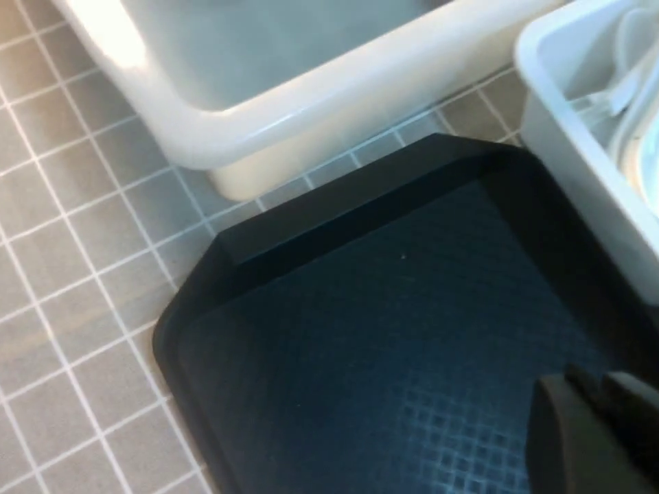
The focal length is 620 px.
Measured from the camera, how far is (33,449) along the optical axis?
0.381 metres

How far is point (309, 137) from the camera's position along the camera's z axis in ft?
1.295

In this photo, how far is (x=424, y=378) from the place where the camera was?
1.332 ft

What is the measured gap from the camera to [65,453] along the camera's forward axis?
0.381 m

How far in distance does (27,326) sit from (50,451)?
0.081m

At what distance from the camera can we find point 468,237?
0.441 metres

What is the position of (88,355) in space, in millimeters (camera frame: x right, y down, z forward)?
(-152, 69, 402)

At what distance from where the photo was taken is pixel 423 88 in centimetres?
43.1

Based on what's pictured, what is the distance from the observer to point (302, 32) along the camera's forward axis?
0.495 metres

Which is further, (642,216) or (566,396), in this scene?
(642,216)

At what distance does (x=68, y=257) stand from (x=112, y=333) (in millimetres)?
61

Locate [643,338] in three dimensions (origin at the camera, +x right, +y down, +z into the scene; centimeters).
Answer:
(21.7, 6.3, 42.2)

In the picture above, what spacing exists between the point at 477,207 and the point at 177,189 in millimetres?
215

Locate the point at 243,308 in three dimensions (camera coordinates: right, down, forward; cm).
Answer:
(-5.7, 4.1, 41.5)

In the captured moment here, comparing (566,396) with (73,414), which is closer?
(566,396)

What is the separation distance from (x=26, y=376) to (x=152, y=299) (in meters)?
0.087

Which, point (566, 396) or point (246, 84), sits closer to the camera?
point (566, 396)

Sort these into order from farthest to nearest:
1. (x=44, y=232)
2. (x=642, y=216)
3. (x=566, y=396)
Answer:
(x=44, y=232) > (x=642, y=216) > (x=566, y=396)

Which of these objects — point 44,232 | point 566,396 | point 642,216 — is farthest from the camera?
point 44,232

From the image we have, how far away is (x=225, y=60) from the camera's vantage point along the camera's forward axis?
0.482 meters

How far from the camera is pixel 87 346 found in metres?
0.404

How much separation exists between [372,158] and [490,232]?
102mm

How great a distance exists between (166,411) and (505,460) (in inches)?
8.51
